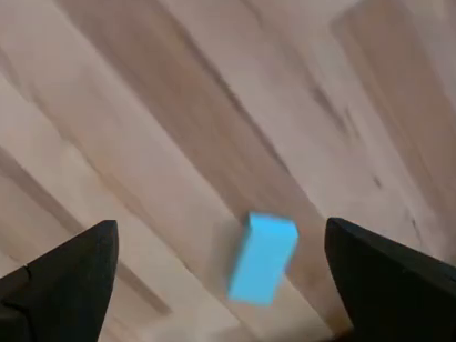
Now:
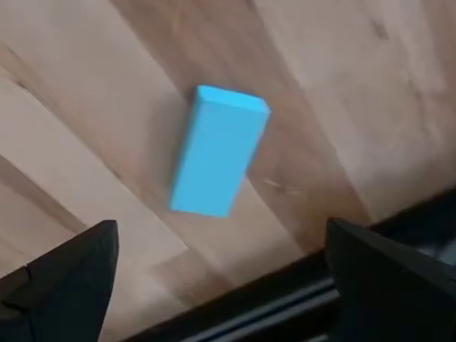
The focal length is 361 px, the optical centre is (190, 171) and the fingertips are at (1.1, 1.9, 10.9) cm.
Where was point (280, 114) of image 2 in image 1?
[307, 237]
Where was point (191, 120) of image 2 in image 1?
[244, 238]
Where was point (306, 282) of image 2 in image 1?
out of view
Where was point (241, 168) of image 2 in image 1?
[280, 267]
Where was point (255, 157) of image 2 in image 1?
[290, 262]
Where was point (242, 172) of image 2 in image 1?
[281, 271]
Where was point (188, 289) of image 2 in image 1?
out of view
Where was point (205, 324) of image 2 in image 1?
out of view
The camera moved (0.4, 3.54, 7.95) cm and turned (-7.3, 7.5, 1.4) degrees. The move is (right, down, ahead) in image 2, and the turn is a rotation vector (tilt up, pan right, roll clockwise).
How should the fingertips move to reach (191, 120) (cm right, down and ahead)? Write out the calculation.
In image 1: (244, 238)
Lens distortion: small
Without the rotation = (244, 238) rotated by (7.3, -7.5, -1.4) degrees = (197, 190)
Disparity in y = 190 − 120 = 70 px
Pixels from centre = 190 − 171 = 19 px
Depth = (focal length × move down − pixels from centre × move ahead) / disparity = (361 × 3.54 − 19 × 7.95) / 70 = (1277.94 − 151.05) / 70 = 1126.89 / 70 = 16.1 cm
Right of the camera = (x − centre x) × depth / focal length = (191 − 190) × 16.1 / 361 = 0.0 cm
Down from the camera = (y − centre y) × depth / focal length = (120 − 171) × 16.1 / 361 = -2.3 cm
From the fingertips = (right, down, depth) − fingertips = (0.0, -2.3, 16.1) − (1.1, 1.9, 10.9) = (-1.1, -4.2, 5.2) cm
If I closed now, would that point be between the fingertips? no
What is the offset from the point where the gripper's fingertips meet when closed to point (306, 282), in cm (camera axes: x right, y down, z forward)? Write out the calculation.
In image 1: out of view, so can't triangulate
Estimated depth ≈ 23.5 cm
Right of the camera = (x − centre x) × depth / focal length = (306 − 190) × 23.5 / 361 = 7.6 cm
Down from the camera = (y − centre y) × depth / focal length = (282 − 171) × 23.5 / 361 = 7.2 cm
From the fingertips = (right, down, depth) − fingertips = (7.6, 7.2, 23.5) − (1.1, 1.9, 10.9) = (6.5, 5.3, 12.6) cm
If I closed now, would that point be between the fingertips? no
